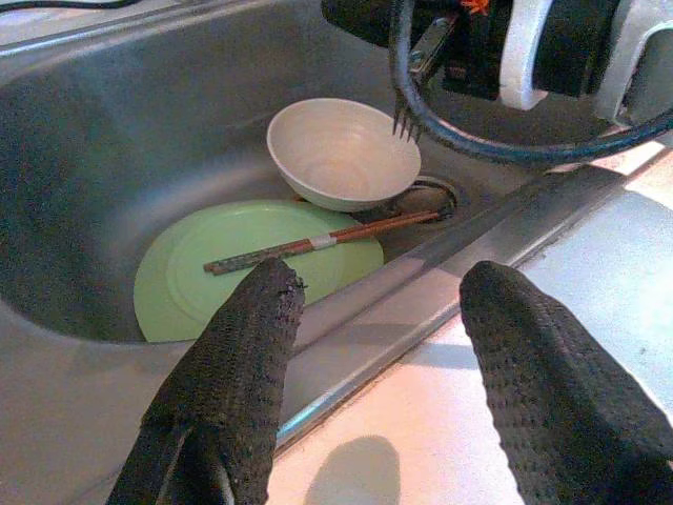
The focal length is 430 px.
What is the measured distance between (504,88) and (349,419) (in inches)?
5.56

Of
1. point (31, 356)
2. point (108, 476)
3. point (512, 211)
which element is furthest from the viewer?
point (512, 211)

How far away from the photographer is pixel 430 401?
0.132 meters

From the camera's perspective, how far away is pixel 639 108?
15.7cm

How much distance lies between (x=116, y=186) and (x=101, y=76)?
9.8 cm

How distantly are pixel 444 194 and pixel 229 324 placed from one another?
0.431m

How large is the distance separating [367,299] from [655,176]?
15.4cm

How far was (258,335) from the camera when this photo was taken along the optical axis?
0.074 meters

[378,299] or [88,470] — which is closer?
[88,470]

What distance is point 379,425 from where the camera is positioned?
5.06 inches

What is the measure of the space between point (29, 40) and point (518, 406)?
447 millimetres

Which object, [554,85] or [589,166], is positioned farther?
[589,166]

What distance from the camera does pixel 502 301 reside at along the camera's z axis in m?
0.085

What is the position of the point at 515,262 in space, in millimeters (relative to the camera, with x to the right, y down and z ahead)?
(70, 2, 167)

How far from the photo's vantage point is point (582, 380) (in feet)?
0.204

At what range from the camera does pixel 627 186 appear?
0.638 feet

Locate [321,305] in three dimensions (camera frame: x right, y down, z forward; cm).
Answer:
(-0.7, 1.8, 16.0)

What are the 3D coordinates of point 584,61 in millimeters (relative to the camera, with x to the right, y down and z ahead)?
(86, -69, 147)

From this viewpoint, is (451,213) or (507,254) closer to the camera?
(507,254)

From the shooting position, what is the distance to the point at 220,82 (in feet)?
1.389

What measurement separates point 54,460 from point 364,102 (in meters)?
0.476

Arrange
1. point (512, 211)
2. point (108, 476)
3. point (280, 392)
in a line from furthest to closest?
point (512, 211) > point (108, 476) > point (280, 392)

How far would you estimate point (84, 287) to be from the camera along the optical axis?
33.6 cm
